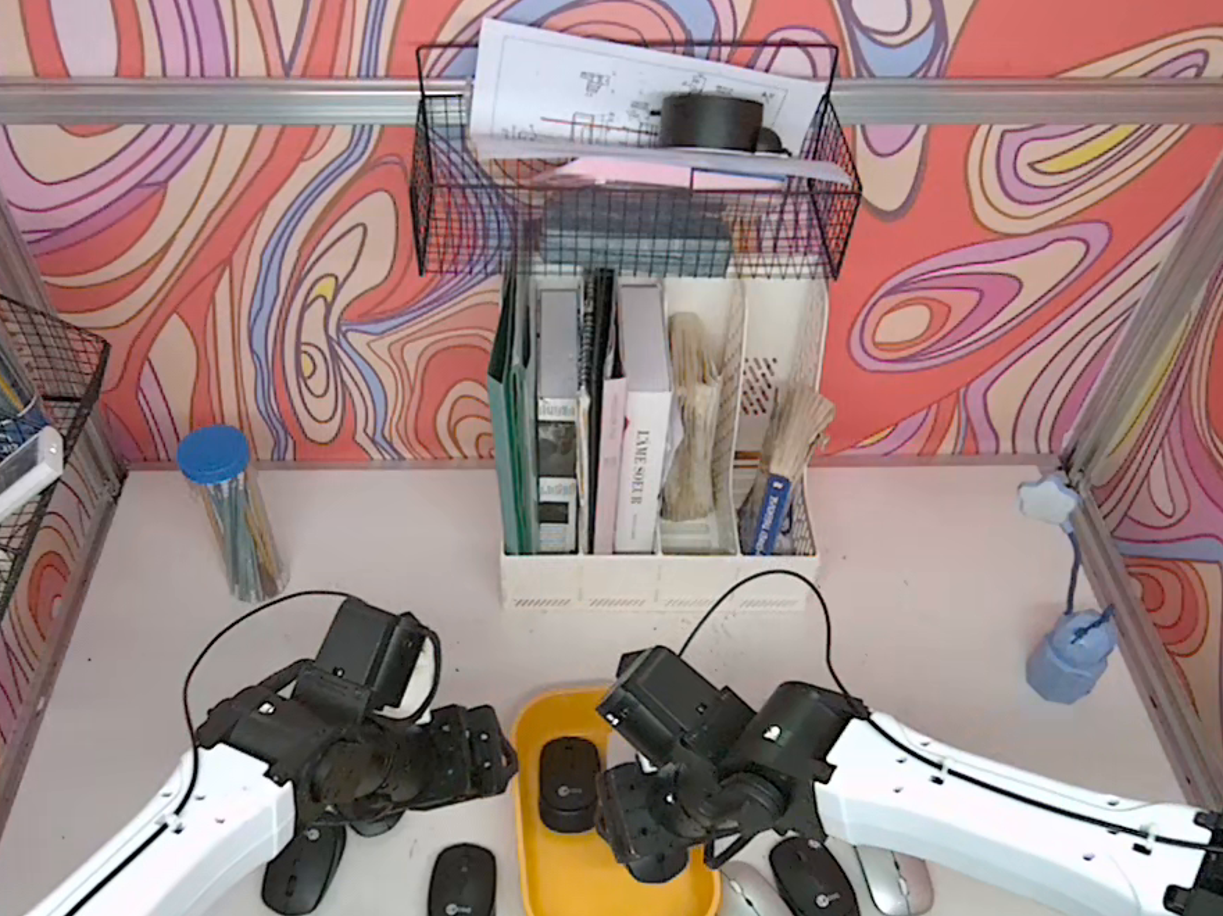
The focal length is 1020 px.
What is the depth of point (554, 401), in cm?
94.0
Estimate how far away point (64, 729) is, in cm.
105.1
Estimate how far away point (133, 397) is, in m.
1.19
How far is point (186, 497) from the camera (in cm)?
97.6
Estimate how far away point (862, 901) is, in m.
0.89
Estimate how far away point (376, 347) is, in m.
1.15
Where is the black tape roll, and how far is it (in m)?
(689, 122), 0.840 m
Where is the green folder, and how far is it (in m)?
(514, 385), 0.883 m
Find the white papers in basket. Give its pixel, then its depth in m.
(532, 88), 0.869 m
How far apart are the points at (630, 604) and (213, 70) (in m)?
0.64
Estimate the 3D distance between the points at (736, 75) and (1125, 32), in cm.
34.6
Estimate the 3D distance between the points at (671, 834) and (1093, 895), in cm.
30.4
